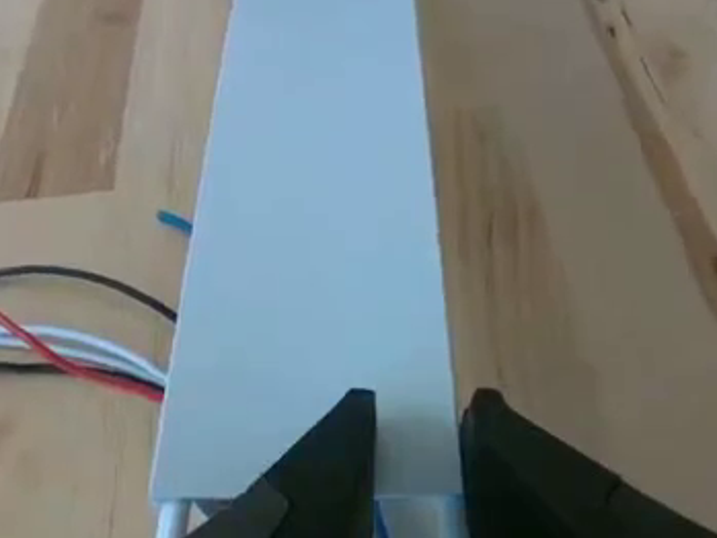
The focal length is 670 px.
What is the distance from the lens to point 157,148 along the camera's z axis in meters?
0.171

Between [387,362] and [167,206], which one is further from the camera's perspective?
[167,206]

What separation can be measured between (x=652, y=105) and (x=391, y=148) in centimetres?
8.1

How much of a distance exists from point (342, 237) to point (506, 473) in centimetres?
5.3

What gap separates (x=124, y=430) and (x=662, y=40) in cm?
16.5

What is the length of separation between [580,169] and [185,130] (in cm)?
9.9

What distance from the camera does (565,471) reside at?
0.076 meters

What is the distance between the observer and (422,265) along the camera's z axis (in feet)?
0.370

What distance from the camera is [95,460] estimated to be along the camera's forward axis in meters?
0.128

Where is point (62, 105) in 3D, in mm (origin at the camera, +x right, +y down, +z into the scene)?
(-80, -44, 181)

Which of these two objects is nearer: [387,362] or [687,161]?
[387,362]

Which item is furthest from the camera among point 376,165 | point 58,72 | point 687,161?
point 58,72

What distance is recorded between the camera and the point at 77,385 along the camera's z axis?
0.137 meters

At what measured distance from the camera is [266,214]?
0.387ft

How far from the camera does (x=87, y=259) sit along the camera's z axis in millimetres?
154

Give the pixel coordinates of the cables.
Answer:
(50, 335)

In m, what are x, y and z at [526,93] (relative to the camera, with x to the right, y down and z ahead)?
(0.043, -0.045, 0.173)

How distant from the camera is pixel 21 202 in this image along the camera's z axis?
0.165m

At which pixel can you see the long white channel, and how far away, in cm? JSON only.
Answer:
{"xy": [313, 202], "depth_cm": 12.0}
